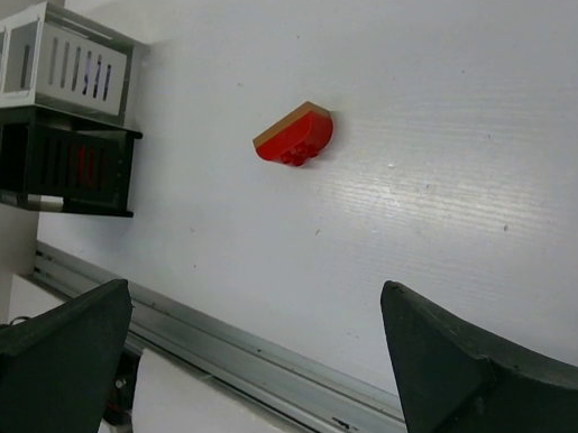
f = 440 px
What distance is the red rounded brick at column 293, row 135 from the camera at?
~36.1 cm
How big is the depth gap between pixel column 324, row 335 and pixel column 36, row 410?
~27.7 cm
Please identify which of pixel column 526, row 155 and pixel column 338, row 200 is nearest the camera.
Pixel column 526, row 155
What is the distance between the camera and pixel column 277, row 162?
~38.3 cm
